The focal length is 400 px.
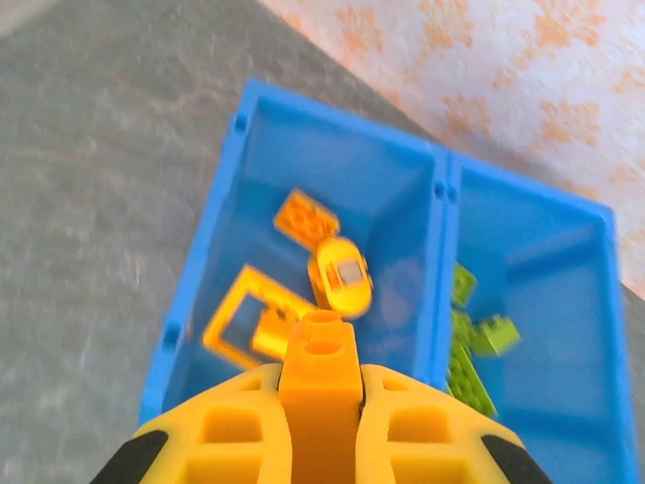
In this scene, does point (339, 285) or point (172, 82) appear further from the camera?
point (172, 82)

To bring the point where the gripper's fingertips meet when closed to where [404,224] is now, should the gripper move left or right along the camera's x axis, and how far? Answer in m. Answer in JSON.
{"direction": "right", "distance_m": 0.065}

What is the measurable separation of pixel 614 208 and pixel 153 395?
0.443 metres

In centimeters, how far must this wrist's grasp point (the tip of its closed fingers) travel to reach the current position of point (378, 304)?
22.4

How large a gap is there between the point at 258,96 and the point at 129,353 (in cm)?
20.8

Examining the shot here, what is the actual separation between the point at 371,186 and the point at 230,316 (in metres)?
0.154

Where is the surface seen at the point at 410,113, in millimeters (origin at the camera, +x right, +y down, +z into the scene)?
(105, -146, 445)

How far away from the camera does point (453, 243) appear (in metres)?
0.266

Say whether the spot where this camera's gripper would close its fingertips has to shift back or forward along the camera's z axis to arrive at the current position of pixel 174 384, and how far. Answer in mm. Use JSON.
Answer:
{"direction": "forward", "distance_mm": 132}

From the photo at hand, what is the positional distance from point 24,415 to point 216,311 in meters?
0.142

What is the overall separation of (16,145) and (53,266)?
4.23 inches

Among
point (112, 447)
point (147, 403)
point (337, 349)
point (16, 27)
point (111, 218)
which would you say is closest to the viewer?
point (337, 349)

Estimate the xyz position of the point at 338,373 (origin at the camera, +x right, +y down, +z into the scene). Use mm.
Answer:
(4, 25, 75)

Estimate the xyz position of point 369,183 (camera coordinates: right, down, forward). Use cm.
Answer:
(4.3, -4.9, 32.7)

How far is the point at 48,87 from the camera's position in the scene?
0.338 meters

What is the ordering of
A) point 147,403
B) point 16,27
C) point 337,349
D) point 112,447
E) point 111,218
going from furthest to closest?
point 16,27
point 111,218
point 112,447
point 147,403
point 337,349

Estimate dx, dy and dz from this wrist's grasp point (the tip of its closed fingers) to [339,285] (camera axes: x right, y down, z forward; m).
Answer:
(0.016, -0.001, 0.222)

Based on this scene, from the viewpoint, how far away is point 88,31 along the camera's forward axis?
0.365 m

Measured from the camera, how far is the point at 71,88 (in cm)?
34.3

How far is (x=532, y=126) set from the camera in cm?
38.1

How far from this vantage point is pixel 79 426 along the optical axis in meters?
0.271

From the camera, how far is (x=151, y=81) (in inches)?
14.44

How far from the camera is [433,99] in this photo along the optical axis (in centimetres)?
41.9

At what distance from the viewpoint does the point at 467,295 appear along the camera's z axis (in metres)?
0.368

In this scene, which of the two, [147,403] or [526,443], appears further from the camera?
[526,443]

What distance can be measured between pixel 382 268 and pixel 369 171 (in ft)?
0.257

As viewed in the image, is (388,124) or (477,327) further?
(388,124)
